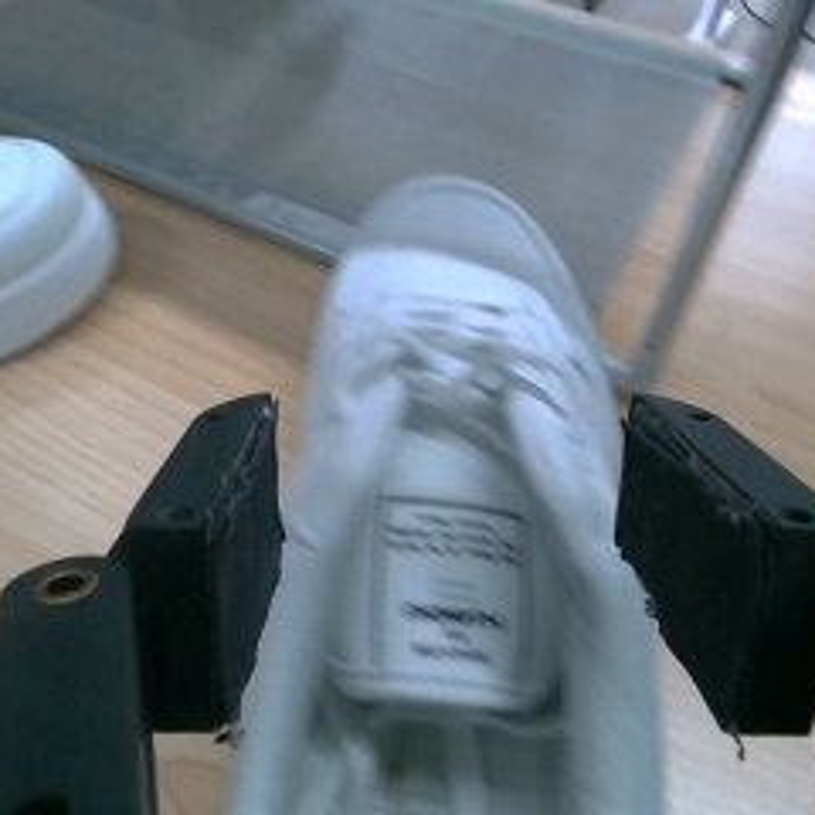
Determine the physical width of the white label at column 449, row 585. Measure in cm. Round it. 4 centimetres, roughly.
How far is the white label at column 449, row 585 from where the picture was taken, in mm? The depth is 170 millimetres.
